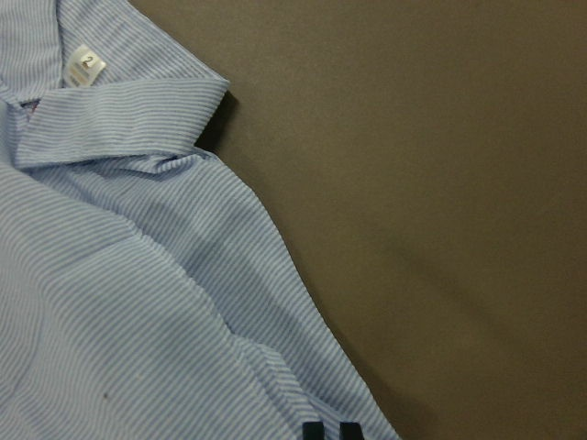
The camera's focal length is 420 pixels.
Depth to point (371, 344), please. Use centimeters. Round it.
~19 centimeters
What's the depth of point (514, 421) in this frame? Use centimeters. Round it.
~17 centimeters
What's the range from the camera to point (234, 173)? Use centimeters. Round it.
~22 centimeters
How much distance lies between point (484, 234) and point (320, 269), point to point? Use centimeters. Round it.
~8 centimeters
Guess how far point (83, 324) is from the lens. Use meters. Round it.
~0.17 meters
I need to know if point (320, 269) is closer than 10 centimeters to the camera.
no
